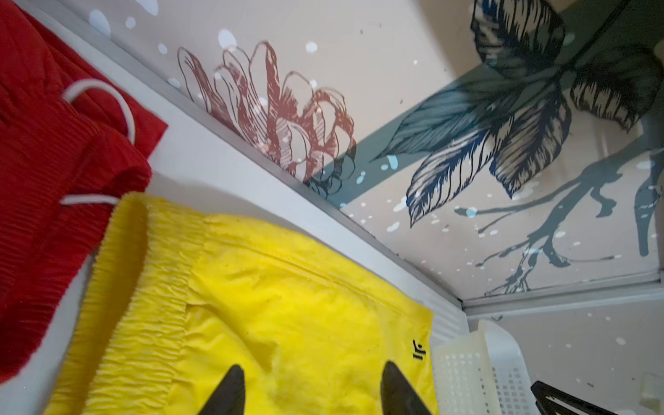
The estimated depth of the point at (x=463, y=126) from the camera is 367 mm.
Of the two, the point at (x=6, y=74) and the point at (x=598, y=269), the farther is the point at (x=598, y=269).
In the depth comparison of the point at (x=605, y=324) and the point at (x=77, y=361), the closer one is the point at (x=77, y=361).
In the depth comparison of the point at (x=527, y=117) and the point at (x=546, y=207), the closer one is the point at (x=527, y=117).
